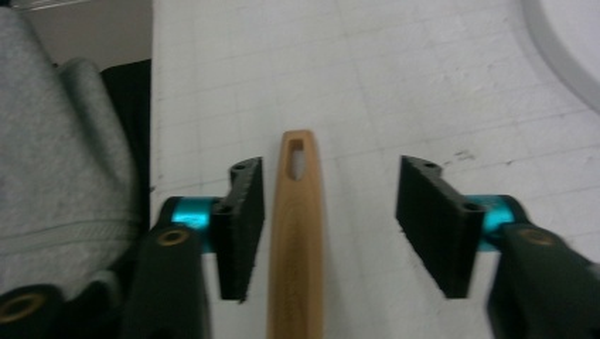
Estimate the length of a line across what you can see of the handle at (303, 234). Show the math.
True span ≈ 2.2 cm
Opposite edges: (272, 234), (321, 234)
Apparent span = 321 - 272 = 49 px
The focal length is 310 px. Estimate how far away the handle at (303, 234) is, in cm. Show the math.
Depth = focal length × true span / apparent span = 310 × 2.2 / 49 = 13.9 cm
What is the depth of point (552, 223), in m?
0.139
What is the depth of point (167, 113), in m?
0.179
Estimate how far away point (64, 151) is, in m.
0.196
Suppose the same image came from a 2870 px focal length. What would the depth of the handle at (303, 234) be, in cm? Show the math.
Depth = focal length × true span / apparent span = 2870 × 2.2 / 49 = 128.9 cm
